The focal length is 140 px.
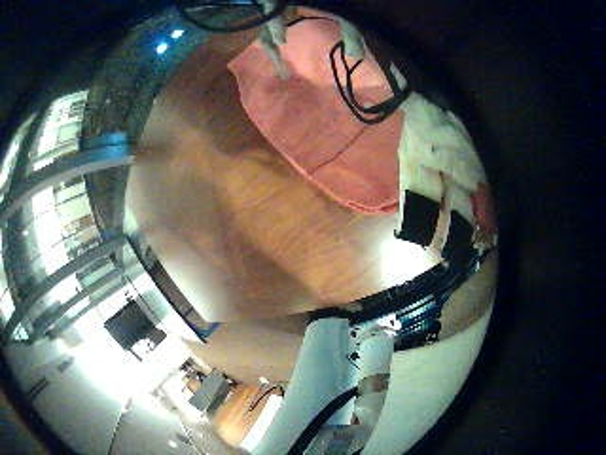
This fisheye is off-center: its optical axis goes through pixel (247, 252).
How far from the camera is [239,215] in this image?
0.24m

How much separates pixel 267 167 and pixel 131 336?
544.7 cm

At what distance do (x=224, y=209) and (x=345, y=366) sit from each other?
3.533ft

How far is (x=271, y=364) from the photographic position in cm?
213.5

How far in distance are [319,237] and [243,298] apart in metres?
0.23

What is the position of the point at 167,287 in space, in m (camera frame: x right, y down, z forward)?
(-1.544, 0.687, 2.523)

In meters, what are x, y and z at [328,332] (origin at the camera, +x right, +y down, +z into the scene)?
(0.619, 0.608, 0.886)

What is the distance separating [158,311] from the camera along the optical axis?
3.336 ft

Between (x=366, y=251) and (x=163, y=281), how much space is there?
2.99 m

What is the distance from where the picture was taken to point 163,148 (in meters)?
0.25

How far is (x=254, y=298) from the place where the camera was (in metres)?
0.32

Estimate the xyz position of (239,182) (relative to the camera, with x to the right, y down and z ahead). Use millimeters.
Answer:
(-11, -112, 215)

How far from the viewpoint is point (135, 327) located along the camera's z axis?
3418 mm

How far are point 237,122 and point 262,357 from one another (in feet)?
9.36

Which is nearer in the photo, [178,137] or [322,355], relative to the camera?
[178,137]

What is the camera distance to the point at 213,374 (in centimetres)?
413.7

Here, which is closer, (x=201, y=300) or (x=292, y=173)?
(x=292, y=173)

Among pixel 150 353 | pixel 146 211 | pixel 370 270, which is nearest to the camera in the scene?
pixel 370 270

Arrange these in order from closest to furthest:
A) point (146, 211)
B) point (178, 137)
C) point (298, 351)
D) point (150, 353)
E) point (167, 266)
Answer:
point (178, 137) < point (146, 211) < point (167, 266) < point (298, 351) < point (150, 353)

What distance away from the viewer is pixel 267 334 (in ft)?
5.56

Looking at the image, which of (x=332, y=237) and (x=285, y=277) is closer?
(x=332, y=237)

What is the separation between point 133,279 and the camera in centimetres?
100.1

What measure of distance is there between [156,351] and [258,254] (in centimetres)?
679.1
